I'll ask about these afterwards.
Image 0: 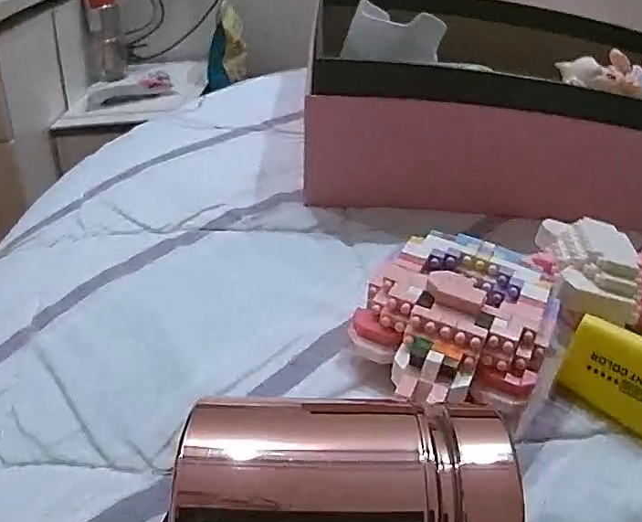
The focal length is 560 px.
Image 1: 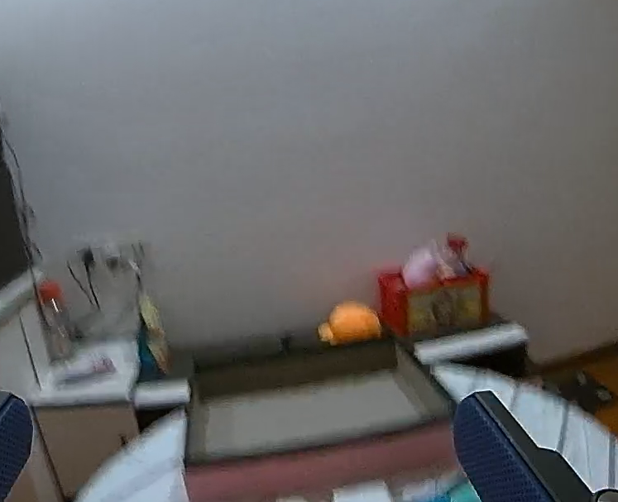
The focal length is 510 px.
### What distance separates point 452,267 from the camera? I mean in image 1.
around 65.0 inches

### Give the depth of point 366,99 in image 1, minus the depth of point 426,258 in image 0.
56.8 inches

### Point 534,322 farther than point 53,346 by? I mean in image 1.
around 17.3 inches

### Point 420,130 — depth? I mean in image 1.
around 64.9 inches

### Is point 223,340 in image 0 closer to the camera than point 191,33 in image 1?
yes

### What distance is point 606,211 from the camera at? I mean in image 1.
around 72.6 inches

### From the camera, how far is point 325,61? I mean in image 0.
around 7.5 inches

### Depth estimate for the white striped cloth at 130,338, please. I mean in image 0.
around 5.9 inches

